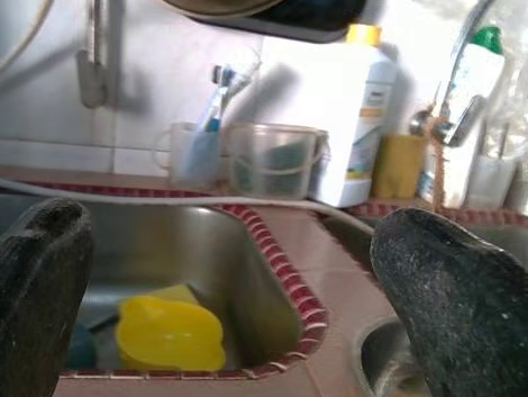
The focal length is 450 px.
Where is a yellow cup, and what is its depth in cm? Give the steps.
Pixel: (167, 330)
Edge pixels: (116, 332), (221, 335)
Size in pixels = √((221 - 116)² + (335 - 332)²) = 105 px
Physical size ≈ 10.7 cm
Distance from the camera = focal length × physical size / size in pixels = 450 × 10.7 / 105 = 45.9 cm
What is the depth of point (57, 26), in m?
0.57
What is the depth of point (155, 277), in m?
0.59
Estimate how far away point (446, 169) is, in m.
0.63
